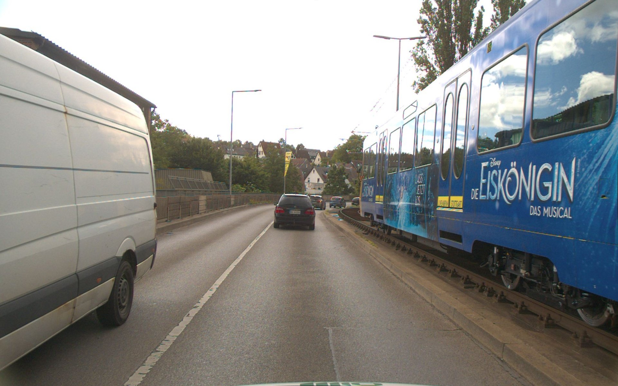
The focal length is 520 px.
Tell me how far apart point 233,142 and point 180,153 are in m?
23.7

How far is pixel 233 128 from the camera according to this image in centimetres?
4958

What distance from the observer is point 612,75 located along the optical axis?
428 centimetres

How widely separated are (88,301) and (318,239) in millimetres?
13509

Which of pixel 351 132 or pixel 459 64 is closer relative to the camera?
pixel 459 64

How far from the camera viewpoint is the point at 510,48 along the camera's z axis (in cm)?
648

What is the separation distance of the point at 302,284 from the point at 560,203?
4.76 meters

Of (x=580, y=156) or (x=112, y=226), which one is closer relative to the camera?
(x=580, y=156)

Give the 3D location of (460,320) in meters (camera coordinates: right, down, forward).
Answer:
(1.74, 1.48, 6.20)

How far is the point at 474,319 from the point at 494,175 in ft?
6.14

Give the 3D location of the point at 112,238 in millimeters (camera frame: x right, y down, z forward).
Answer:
(-2052, 470, 5297)

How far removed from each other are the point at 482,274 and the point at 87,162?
294 inches

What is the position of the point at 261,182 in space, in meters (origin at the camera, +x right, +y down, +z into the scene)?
(-7.95, -1.10, 78.70)

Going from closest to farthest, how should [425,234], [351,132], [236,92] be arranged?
[425,234]
[351,132]
[236,92]

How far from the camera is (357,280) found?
9.34 meters

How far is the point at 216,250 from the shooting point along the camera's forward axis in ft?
43.3

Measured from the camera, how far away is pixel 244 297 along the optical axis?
757 centimetres

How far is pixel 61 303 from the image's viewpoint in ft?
13.5

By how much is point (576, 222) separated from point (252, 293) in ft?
15.6

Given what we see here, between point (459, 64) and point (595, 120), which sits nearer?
point (595, 120)

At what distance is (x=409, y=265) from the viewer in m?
10.1

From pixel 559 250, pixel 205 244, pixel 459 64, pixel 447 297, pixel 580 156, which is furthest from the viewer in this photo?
pixel 205 244

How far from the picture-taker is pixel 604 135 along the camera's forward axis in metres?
4.34
